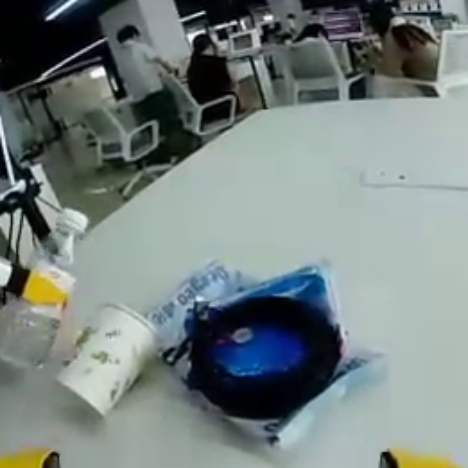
With the camera looking straight north, which compass direction, east or west, leads from the paper cup toward the bottle located at (31, 325)? Answer: west
If the image were flipped top to bottom before planning, on which side, left or right, would the paper cup appear? Answer: left
